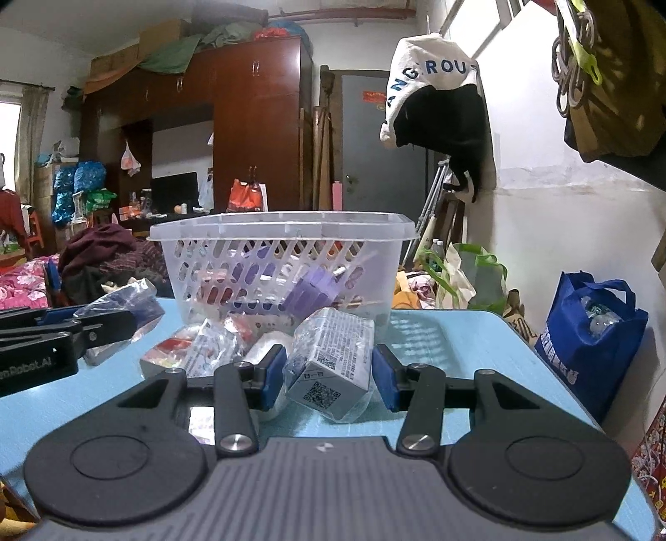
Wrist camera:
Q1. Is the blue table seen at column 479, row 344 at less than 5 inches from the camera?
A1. No.

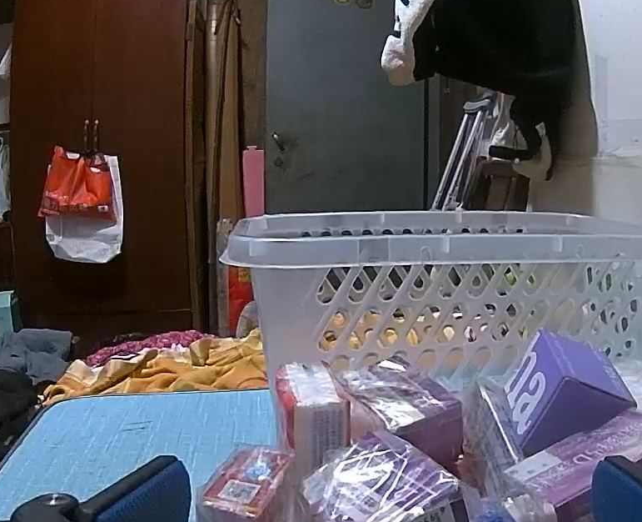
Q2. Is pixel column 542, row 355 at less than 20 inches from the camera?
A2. Yes.

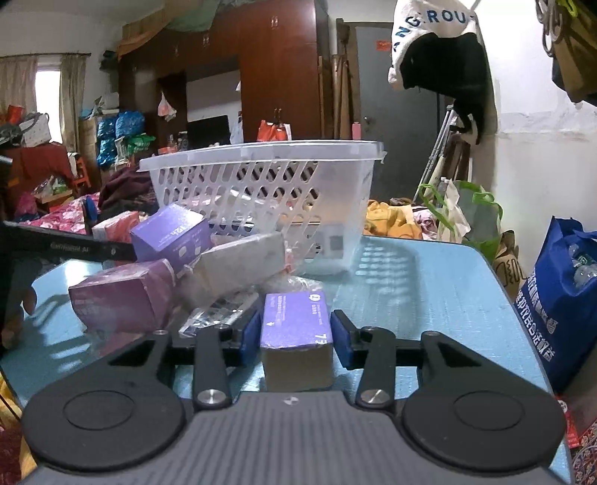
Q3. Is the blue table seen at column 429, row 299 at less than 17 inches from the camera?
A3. Yes.

